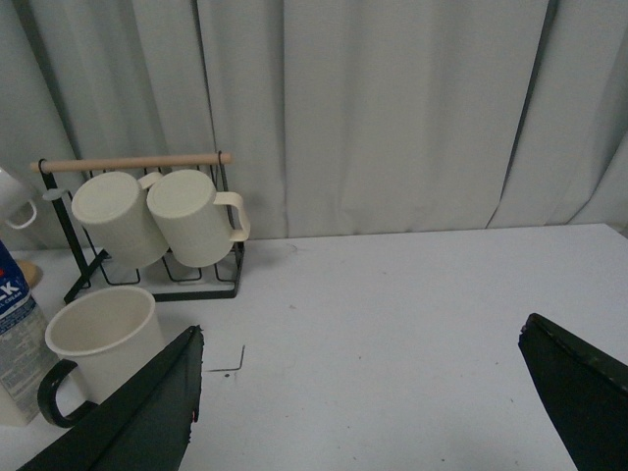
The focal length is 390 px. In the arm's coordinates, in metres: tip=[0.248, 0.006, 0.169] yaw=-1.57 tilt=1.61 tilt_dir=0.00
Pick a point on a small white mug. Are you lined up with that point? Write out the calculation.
Small white mug: pixel (110, 206)
Spot straight below the gripper: below the picture
Offset right in the picture ~ -0.228 m
Offset up in the picture ~ 0.305 m
Picture right, in the arm's axes = (cos(yaw), sin(yaw)) = (cos(-1.57), sin(-1.57)) = (0.001, -1.000)
Picture up, in the arm's axes = (-sin(yaw), cos(yaw)) = (1.000, 0.001)
Move = offset right * picture right + offset up * picture up = -0.228 * (0.001, -1.000) + 0.305 * (1.000, 0.001) = (0.305, 0.228) m
Target = tip + move = (0.248, 0.006) + (0.305, 0.228) = (0.553, 0.234) m
Length of the move = sqrt(0.305**2 + 0.228**2) = 0.381 m
Lined up (within 0.02 m)? 0.381 >= 0.02, so no
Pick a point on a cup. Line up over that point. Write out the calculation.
Cup: pixel (186, 203)
Spot straight below the gripper: below the picture
Offset right in the picture ~ -0.147 m
Offset up in the picture ~ 0.310 m
Picture right, in the arm's axes = (cos(yaw), sin(yaw)) = (cos(-1.57), sin(-1.57)) = (0.001, -1.000)
Picture up, in the arm's axes = (-sin(yaw), cos(yaw)) = (1.000, 0.001)
Move = offset right * picture right + offset up * picture up = -0.147 * (0.001, -1.000) + 0.310 * (1.000, 0.001) = (0.310, 0.147) m
Target = tip + move = (0.248, 0.006) + (0.310, 0.147) = (0.558, 0.153) m
Length of the move = sqrt(0.310**2 + 0.147**2) = 0.343 m
Lined up to begin with (within 0.02 m)? 0.343 >= 0.02, so no
